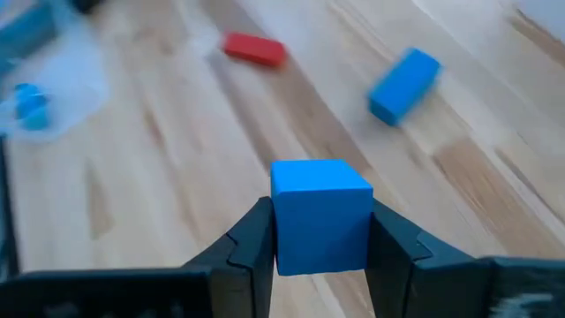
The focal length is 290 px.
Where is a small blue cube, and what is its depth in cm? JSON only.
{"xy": [320, 215], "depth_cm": 8.7}
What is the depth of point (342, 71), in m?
0.295
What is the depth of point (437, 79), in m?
0.265
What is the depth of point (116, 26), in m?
0.419
